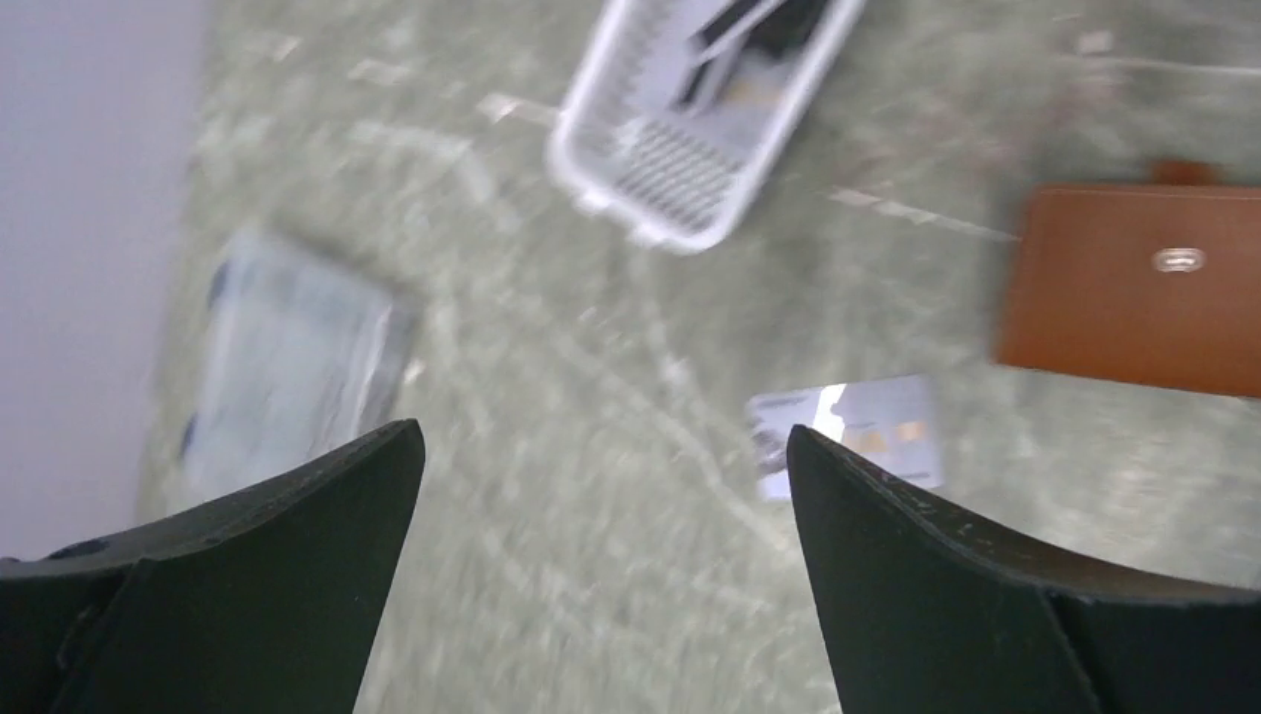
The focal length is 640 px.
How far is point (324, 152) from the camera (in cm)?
44.5
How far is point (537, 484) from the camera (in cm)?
39.4
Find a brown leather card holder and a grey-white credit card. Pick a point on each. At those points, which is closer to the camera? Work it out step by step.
Brown leather card holder: at (1132, 308), depth ≈ 24.4 cm
Grey-white credit card: at (873, 415), depth ≈ 31.0 cm
Depths: 24.4 < 31.0
Answer: brown leather card holder
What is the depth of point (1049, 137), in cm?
27.2
